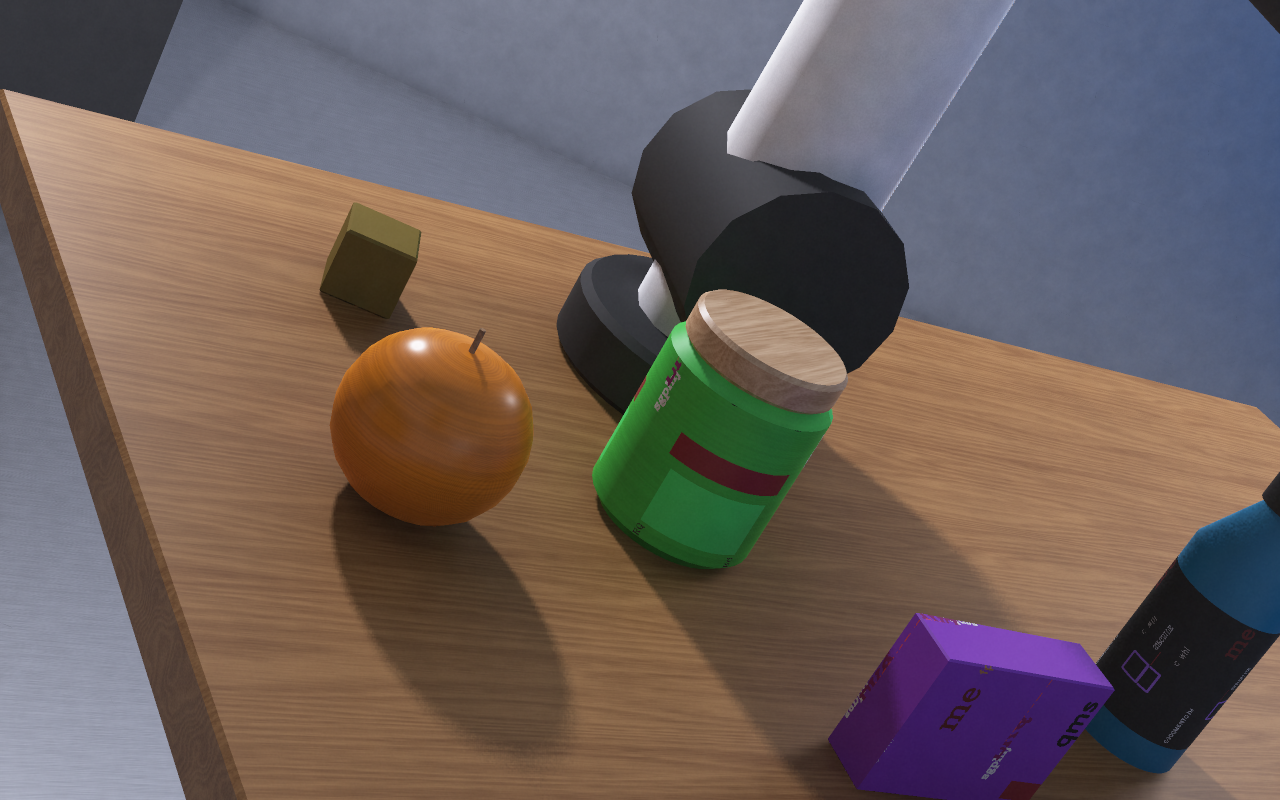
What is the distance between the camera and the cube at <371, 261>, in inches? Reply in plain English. Relative to the camera, the cube at <371, 261> sits at a depth of 31.4 inches.
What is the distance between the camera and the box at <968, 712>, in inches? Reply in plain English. Relative to the camera, the box at <968, 712> sits at a depth of 26.4 inches.
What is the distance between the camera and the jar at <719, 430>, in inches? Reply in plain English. Relative to the camera, the jar at <719, 430> sits at a depth of 28.4 inches.
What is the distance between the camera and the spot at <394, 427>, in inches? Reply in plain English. Relative to the camera, the spot at <394, 427> sits at a depth of 25.2 inches.
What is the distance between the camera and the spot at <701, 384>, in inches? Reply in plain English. Relative to the camera, the spot at <701, 384> sits at a depth of 28.3 inches.
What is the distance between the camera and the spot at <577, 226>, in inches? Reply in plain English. Relative to the camera, the spot at <577, 226> sits at a depth of 140.4 inches.
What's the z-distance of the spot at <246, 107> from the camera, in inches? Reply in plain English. In camera coordinates, the spot at <246, 107> has a depth of 128.5 inches.
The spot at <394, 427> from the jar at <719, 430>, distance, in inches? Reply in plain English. The distance separating the spot at <394, 427> and the jar at <719, 430> is roughly 5.7 inches.
